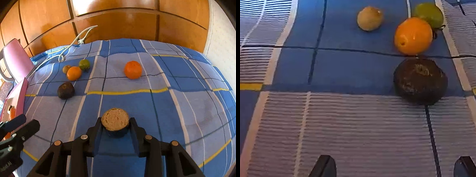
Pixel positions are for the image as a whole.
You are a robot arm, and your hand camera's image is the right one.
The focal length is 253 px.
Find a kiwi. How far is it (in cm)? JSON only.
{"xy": [370, 18], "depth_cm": 24.5}
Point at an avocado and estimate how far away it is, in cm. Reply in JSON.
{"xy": [420, 81], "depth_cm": 19.0}
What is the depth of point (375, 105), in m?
0.193
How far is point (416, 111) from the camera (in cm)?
19.4
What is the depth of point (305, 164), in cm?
15.2
